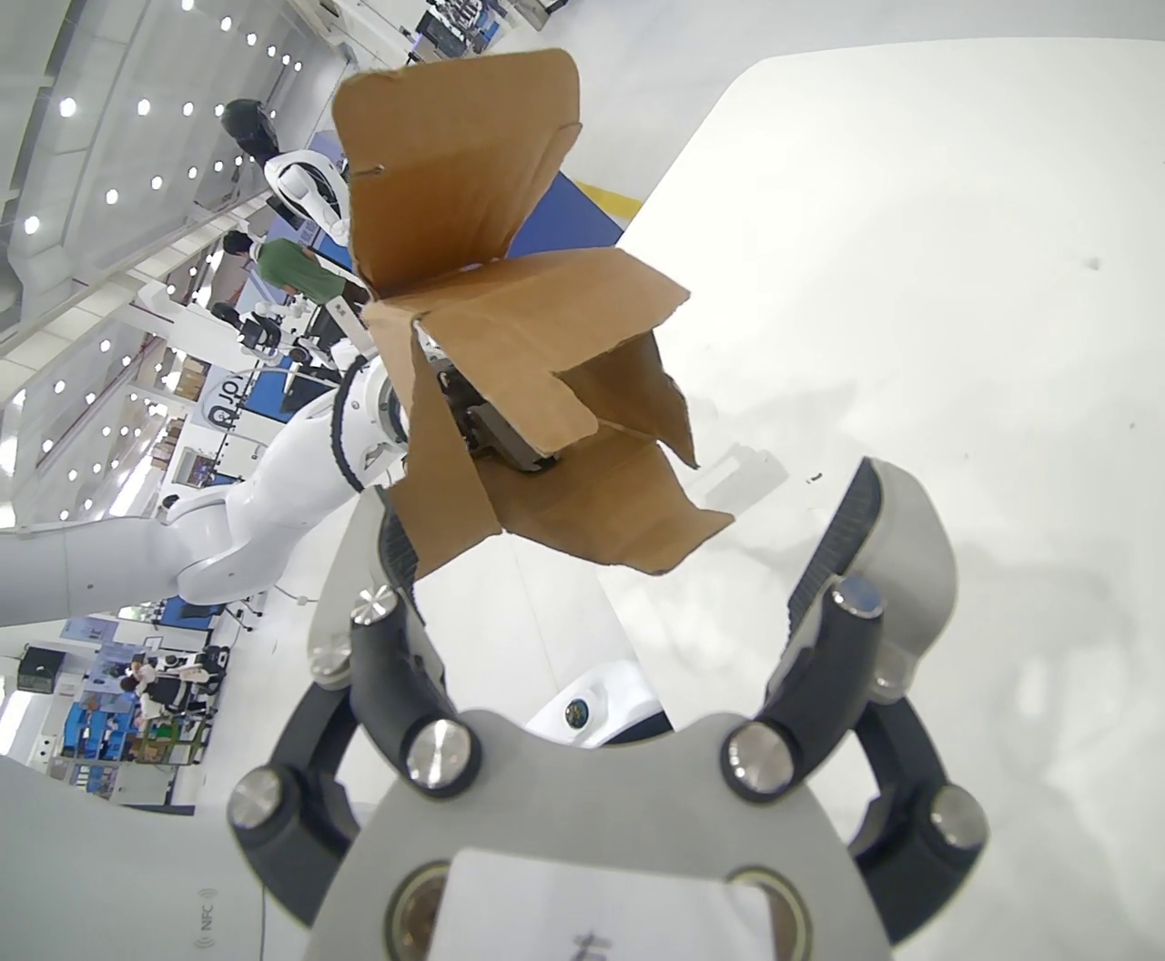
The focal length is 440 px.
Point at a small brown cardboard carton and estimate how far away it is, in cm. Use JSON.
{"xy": [455, 151], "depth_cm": 12.8}
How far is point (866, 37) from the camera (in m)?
1.397
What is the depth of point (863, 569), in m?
0.081
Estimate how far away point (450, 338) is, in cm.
12.9
